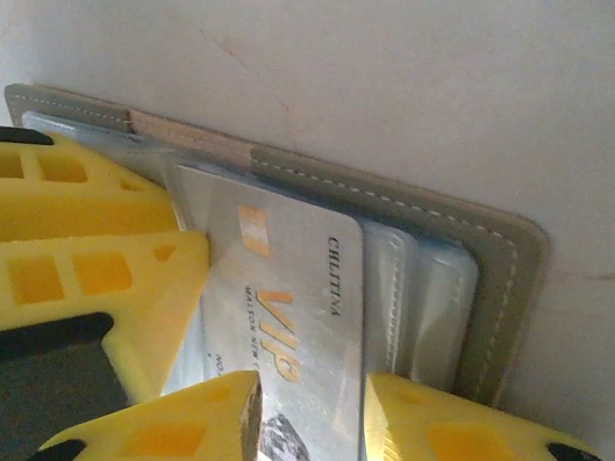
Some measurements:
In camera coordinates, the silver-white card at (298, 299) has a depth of 4.0 inches.
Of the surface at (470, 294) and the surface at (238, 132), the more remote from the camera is the surface at (238, 132).
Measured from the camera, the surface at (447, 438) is 2.8 inches away.
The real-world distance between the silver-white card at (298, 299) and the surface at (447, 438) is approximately 1.7 inches.
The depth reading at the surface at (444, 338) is 3.3 inches.
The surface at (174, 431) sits 2.8 inches from the camera.
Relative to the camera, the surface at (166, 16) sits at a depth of 3.9 inches.
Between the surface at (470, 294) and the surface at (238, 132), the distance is 2.3 inches.
